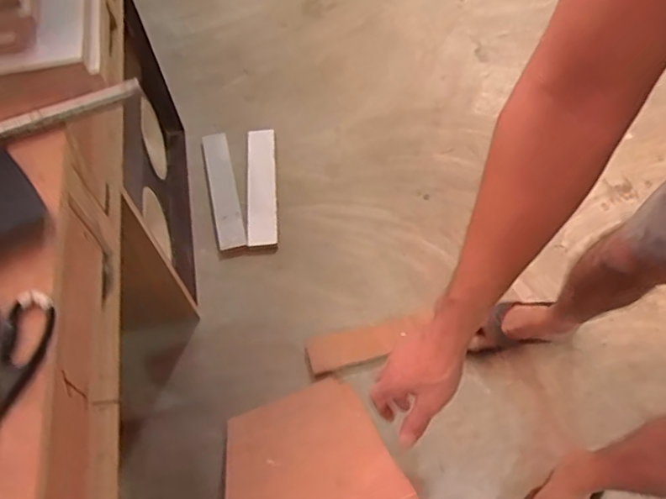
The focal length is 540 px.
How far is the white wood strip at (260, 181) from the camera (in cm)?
136.8
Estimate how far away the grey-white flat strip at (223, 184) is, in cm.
137.0
